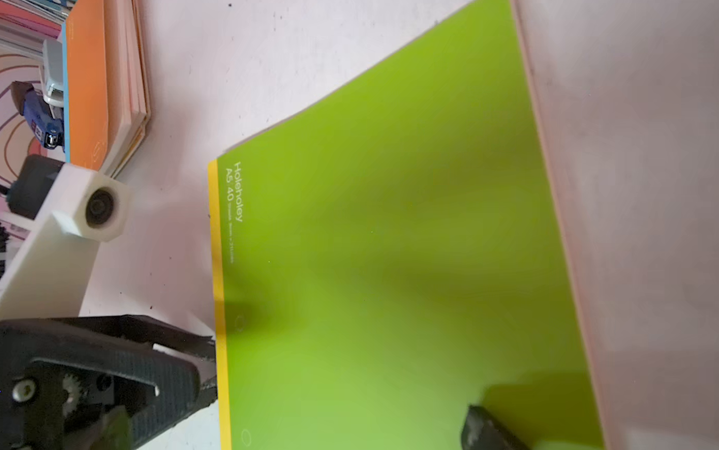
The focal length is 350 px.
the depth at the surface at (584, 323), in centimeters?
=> Approx. 9.4 centimeters.
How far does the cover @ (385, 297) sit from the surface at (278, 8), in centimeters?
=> Approx. 13.7 centimeters.
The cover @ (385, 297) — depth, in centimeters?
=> Approx. 12.4 centimeters.
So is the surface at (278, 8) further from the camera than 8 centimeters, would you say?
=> Yes.
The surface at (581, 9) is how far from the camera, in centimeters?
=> Approx. 9.8 centimeters.
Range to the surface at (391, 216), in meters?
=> Approx. 0.125 meters.
